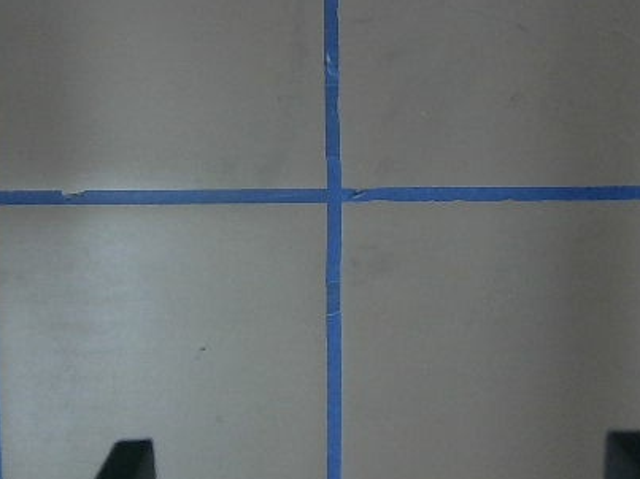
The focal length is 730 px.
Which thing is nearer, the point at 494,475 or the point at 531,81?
the point at 531,81

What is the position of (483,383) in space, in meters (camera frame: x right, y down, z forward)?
(0.116, 0.101, 0.528)

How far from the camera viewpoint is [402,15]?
48.7 centimetres

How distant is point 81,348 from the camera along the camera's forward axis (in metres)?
0.53

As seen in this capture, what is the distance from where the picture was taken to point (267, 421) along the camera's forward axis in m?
0.54

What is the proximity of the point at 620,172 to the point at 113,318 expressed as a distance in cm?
36.7

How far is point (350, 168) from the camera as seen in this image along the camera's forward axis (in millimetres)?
505

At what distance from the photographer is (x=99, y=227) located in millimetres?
514

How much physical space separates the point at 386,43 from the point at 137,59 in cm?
17.1

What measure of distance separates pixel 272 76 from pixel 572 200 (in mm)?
224

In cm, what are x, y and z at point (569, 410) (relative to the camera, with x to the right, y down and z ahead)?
(17.7, 12.1, 53.0)

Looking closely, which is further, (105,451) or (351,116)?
(105,451)

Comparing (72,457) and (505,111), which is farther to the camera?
(72,457)

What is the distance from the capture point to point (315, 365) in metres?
0.53

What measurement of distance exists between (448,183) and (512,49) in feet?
0.33

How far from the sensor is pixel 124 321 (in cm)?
52.5

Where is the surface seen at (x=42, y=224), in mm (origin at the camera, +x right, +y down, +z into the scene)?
(-194, -11, 515)

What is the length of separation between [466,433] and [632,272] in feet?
0.54

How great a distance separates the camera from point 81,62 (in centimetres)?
49.6

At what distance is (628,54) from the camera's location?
48.9 cm

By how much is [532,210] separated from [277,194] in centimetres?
17.8
